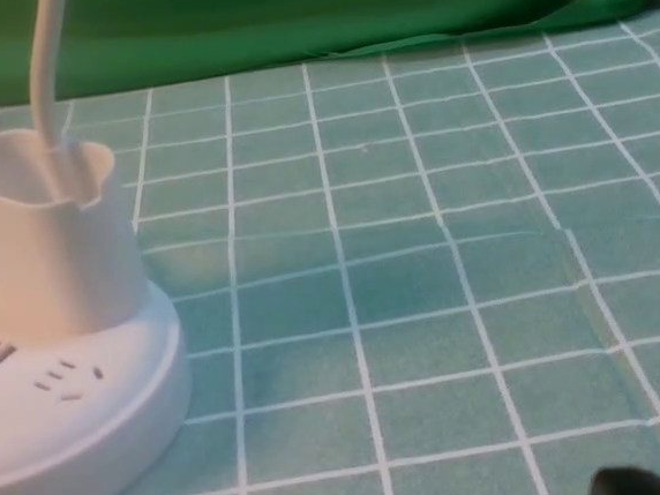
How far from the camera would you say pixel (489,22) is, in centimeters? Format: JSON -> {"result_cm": 64.4}
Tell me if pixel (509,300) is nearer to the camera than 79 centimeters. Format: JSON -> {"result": true}
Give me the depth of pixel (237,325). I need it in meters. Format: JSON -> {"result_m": 0.434}
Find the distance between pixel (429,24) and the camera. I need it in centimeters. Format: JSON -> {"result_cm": 64.3}
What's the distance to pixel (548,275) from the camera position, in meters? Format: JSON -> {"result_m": 0.434}
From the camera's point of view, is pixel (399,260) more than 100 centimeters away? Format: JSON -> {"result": false}
